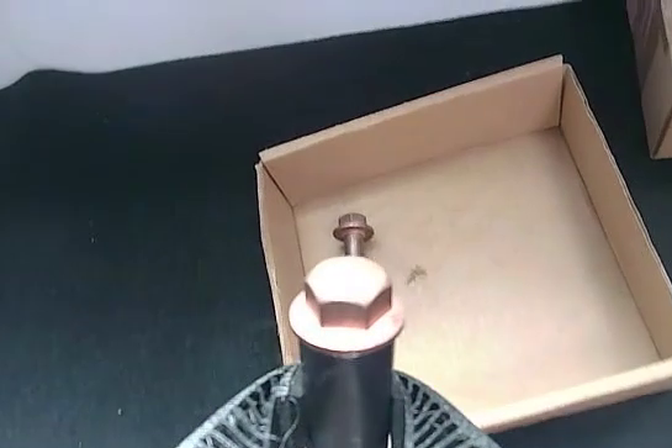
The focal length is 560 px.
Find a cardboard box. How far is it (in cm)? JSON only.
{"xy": [513, 259], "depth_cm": 26.9}
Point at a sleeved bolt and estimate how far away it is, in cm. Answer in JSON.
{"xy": [347, 310], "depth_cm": 10.7}
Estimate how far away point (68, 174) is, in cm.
35.6
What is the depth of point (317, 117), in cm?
33.0
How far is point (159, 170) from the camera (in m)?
0.34
